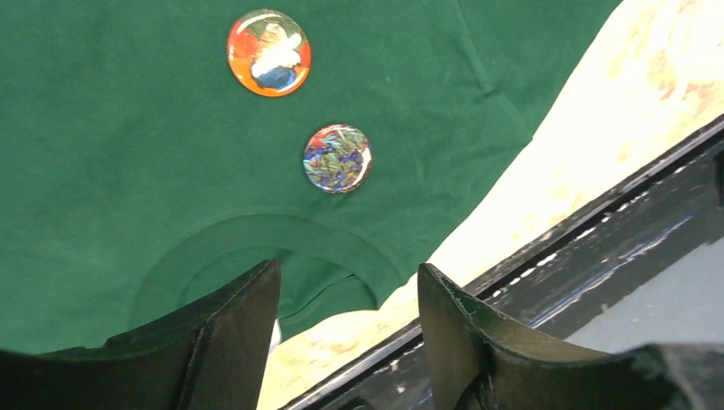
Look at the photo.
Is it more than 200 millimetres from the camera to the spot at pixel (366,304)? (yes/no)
Yes
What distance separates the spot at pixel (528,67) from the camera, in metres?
About 0.255 metres
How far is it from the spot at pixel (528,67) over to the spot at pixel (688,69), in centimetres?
About 17.0 centimetres
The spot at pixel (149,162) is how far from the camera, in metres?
About 0.198 metres
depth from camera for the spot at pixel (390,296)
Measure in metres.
About 0.295 metres
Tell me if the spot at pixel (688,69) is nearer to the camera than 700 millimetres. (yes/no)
Yes
